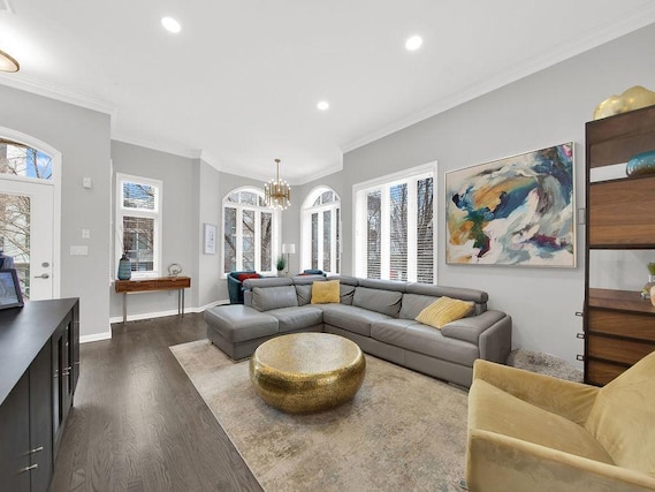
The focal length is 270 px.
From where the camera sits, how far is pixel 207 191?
5655 mm

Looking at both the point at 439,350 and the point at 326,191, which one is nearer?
the point at 439,350

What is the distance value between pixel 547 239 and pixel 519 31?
1915 mm

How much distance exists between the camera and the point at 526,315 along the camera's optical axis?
9.47ft

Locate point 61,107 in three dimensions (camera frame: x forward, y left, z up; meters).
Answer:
(3.41, 3.37, 1.75)

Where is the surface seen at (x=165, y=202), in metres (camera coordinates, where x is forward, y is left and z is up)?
(5.08, 3.06, 0.83)

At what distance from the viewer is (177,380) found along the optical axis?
8.51 feet

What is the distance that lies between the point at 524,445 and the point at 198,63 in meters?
3.81

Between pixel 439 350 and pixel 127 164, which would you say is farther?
pixel 127 164

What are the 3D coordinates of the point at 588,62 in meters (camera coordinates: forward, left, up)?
(2.53, -2.41, 1.69)

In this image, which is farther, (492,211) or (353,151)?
(353,151)

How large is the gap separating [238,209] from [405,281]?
4.36m

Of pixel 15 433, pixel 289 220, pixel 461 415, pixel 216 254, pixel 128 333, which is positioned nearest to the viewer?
pixel 15 433

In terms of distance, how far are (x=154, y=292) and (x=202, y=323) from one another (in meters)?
1.20

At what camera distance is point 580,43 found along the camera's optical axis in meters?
2.52

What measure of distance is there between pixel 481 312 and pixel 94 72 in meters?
5.05

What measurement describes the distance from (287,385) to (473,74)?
364 centimetres

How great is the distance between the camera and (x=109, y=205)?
3.77 meters

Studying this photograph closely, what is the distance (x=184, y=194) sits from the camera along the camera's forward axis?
5331 millimetres

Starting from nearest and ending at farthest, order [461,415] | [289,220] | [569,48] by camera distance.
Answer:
[461,415] < [569,48] < [289,220]

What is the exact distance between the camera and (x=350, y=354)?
2.30 metres

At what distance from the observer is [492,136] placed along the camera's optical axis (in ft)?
10.4

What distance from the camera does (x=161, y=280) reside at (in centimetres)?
469
